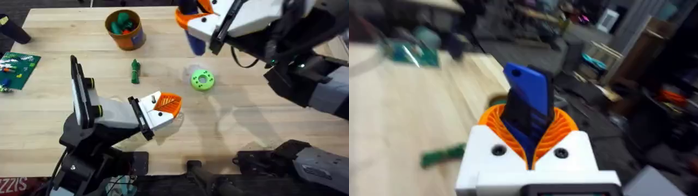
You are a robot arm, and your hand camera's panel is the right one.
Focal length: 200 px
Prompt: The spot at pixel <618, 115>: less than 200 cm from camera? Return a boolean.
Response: false

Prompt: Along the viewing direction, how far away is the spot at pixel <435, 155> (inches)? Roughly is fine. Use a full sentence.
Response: From where the picture was taken, the spot at pixel <435, 155> is about 17 in away.

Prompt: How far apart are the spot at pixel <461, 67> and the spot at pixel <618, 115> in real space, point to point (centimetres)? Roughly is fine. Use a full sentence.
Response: The Euclidean distance from the spot at pixel <461, 67> to the spot at pixel <618, 115> measures 240 cm.

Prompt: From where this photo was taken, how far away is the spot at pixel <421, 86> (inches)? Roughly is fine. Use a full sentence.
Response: The camera is separated from the spot at pixel <421, 86> by 25 in.

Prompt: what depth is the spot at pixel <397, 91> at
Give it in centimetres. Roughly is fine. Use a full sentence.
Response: From where the picture was taken, the spot at pixel <397, 91> is about 58 cm away.

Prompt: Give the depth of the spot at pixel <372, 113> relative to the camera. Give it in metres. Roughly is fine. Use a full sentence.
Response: The spot at pixel <372, 113> sits 0.48 m from the camera.

